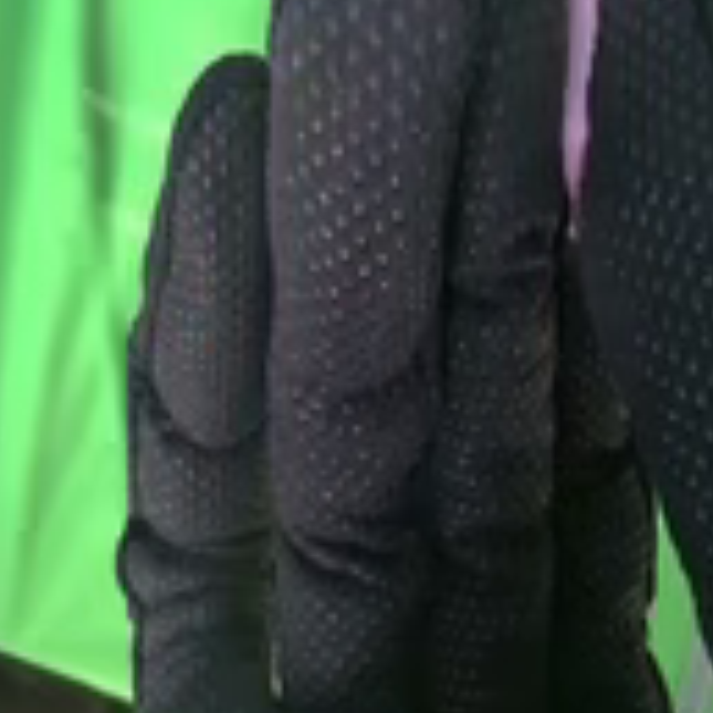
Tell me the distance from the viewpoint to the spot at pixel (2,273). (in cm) 127.7 centimetres
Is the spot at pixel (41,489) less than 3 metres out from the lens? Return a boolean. true
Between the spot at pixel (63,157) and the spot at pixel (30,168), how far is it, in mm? 76 millimetres
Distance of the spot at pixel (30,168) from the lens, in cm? 123.0 centimetres
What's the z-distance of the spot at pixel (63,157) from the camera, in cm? 120.8 centimetres
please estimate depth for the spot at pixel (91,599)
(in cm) 131.7 centimetres
